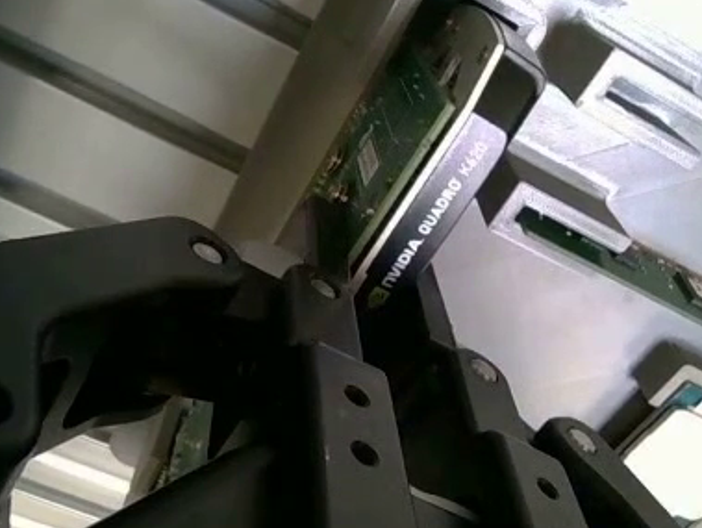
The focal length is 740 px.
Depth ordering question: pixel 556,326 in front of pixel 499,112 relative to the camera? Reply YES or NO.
NO
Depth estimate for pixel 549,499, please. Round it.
0.09 metres
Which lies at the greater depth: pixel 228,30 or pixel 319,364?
Pixel 228,30
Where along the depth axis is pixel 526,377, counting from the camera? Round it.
0.24 metres
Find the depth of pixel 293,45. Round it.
0.19 metres
